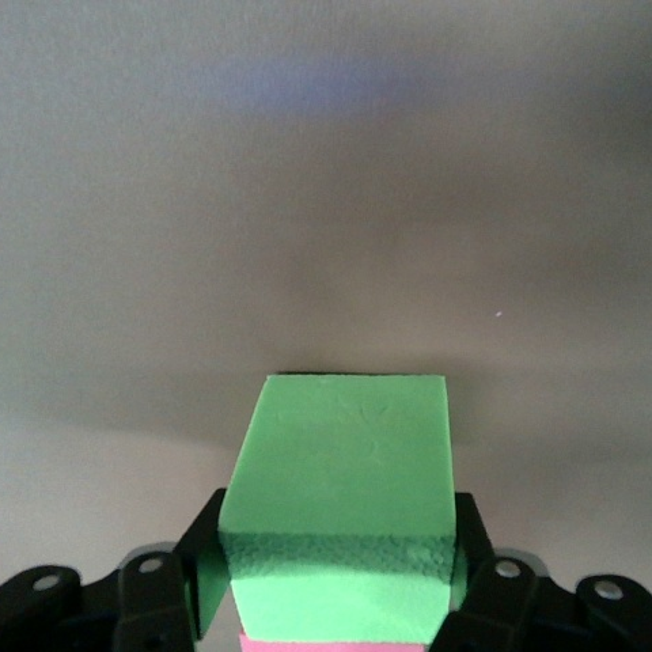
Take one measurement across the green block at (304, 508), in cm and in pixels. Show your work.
Physical span ≈ 5.9 cm
Opposite edges: (222, 508), (454, 508)
Span in pixels = 454 - 222 = 232 px
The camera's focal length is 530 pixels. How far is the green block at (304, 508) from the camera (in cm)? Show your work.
Depth = focal length × physical span / span in pixels = 530 × 5.9 / 232 = 13.5 cm
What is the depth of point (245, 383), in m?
0.176
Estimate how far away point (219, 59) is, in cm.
11.7
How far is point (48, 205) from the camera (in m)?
0.141
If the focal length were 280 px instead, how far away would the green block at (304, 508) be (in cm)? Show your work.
Depth = focal length × physical span / span in pixels = 280 × 5.9 / 232 = 7.1 cm
